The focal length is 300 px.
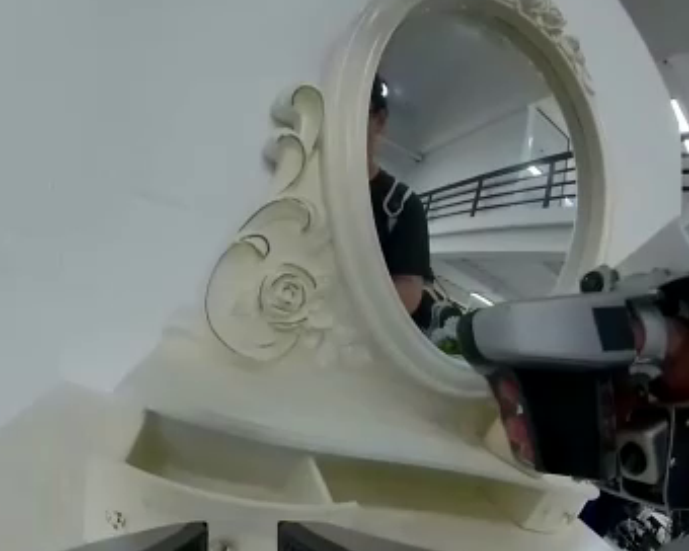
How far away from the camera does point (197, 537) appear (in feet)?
0.218

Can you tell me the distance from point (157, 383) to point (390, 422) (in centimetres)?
28.8

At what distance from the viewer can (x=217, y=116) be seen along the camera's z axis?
1.118 ft

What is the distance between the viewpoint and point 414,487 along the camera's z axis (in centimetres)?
37.0

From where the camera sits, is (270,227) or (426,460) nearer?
(426,460)

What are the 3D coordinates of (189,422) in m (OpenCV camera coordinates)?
(-0.107, 0.100, 0.177)

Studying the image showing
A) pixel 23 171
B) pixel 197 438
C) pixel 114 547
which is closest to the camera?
pixel 114 547

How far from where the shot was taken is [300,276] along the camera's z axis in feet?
1.079

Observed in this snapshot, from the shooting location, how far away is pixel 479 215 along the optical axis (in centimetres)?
530.5

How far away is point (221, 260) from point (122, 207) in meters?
0.142

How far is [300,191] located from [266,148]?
0.065 m

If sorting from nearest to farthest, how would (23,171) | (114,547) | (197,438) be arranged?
(114,547), (197,438), (23,171)

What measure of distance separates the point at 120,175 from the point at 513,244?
5.292 meters

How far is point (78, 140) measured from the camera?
28.7cm

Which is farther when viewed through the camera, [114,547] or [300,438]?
[300,438]

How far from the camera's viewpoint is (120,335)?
293 millimetres

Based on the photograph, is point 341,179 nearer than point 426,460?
No

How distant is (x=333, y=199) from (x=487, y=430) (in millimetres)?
388

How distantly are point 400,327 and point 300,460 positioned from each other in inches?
7.94

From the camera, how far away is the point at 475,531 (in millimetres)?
314

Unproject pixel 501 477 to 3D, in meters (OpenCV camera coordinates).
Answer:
(0.204, 0.221, 0.313)

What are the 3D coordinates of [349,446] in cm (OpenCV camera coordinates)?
(1.0, 13.9, 22.9)

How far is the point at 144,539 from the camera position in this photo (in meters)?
0.057
